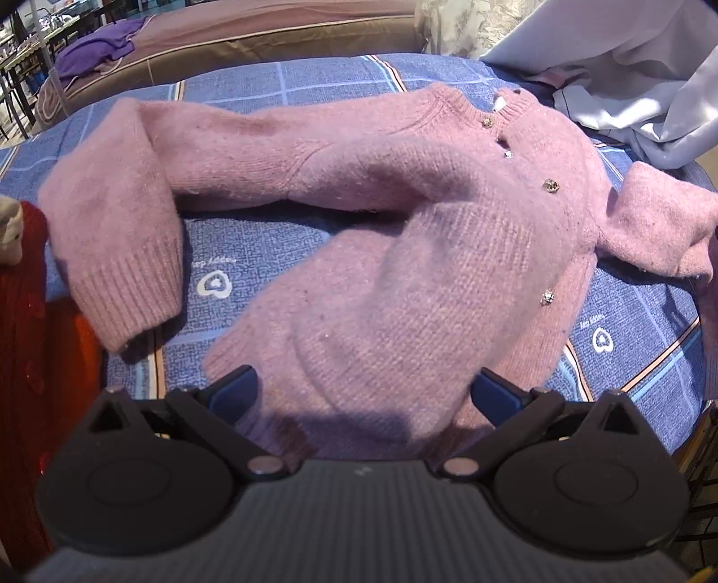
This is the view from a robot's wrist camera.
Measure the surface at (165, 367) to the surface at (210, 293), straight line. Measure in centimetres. 5.9 centimeters
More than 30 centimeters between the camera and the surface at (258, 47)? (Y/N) Y
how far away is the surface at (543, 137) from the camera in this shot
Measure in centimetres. 29.7 centimeters
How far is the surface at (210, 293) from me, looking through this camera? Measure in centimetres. 20.7 centimeters
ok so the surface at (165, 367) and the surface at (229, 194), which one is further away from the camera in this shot the surface at (229, 194)
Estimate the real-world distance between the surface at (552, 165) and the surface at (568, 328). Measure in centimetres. 16.3 centimeters
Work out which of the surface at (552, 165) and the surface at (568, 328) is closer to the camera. the surface at (568, 328)
